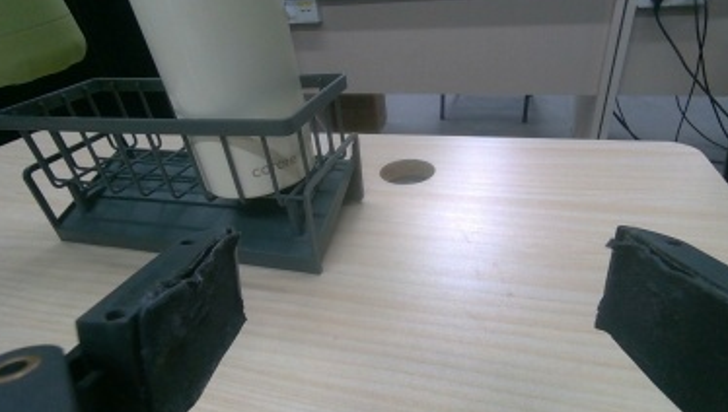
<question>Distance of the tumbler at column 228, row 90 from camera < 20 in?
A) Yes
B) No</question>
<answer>A</answer>
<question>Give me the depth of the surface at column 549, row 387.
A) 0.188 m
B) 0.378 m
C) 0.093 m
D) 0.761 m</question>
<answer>A</answer>
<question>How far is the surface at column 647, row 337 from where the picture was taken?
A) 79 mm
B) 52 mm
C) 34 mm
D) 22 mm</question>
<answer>A</answer>
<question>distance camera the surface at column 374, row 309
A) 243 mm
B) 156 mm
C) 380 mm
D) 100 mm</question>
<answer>A</answer>
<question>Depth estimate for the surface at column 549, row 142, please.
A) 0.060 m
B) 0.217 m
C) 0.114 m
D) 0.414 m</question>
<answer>D</answer>
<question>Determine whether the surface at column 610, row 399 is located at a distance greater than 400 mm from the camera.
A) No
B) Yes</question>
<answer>A</answer>
